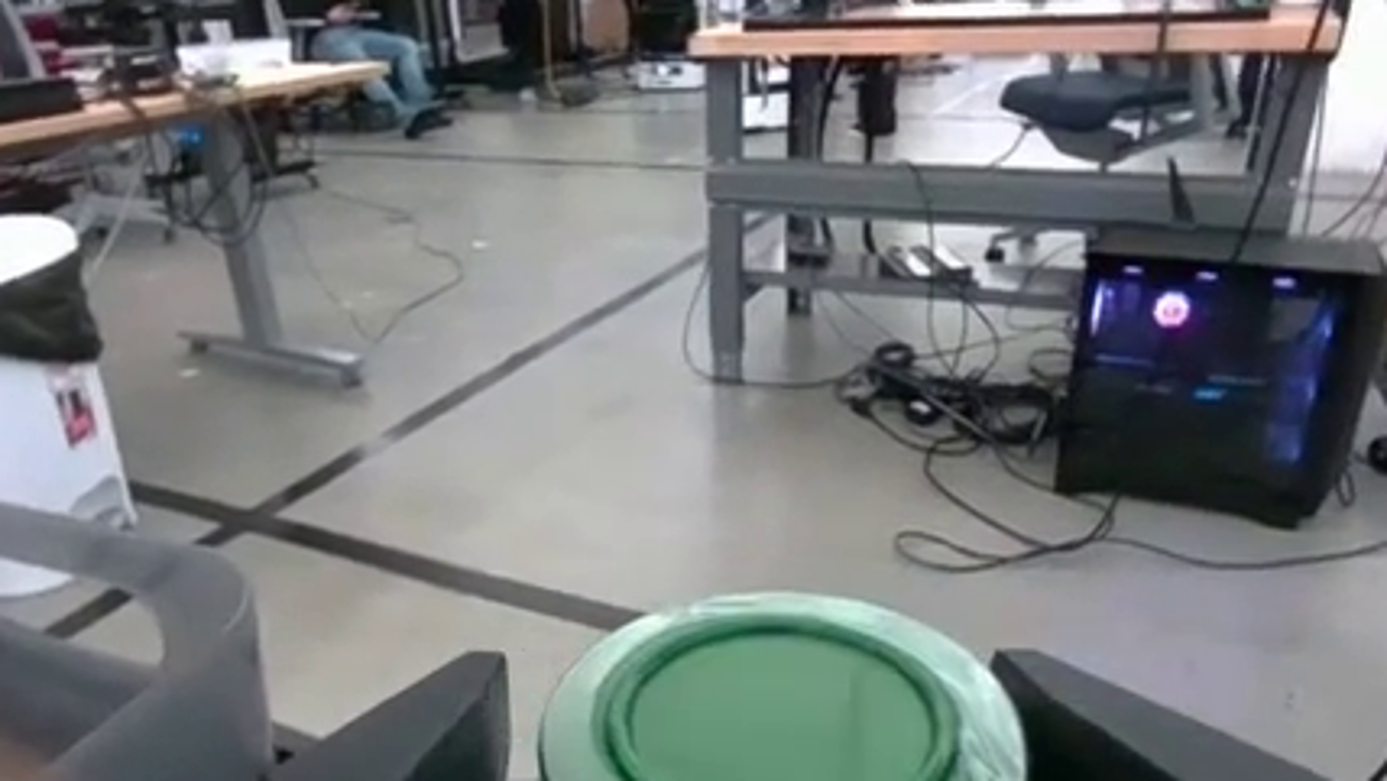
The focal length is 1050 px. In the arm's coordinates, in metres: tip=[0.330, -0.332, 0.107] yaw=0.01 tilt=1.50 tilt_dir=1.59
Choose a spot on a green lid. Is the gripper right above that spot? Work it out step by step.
Green lid: pixel (782, 772)
Where the gripper would land: (745, 688)
Offset right in the image ≈ 0.002 m
Offset up in the image ≈ -0.022 m
Image right, in the arm's axes = (cos(yaw), sin(yaw)) = (cos(0.01), sin(0.01)) = (1.000, 0.010)
Image up, in the arm's axes = (-sin(yaw), cos(yaw)) = (-0.010, 1.000)
Move = offset right × image right + offset up × image up = 0.002 × (1.000, 0.010) + (-0.022) × (-0.010, 1.000) = (0.002, -0.022) m
New position = tip + move = (0.330, -0.332) + (0.002, -0.022) = (0.332, -0.354) m
Distance to move = √(0.002² + (-0.022)²) = 0.022 m
Lined up (within 0.02 m)? 0.022 ≥ 0.02, so no
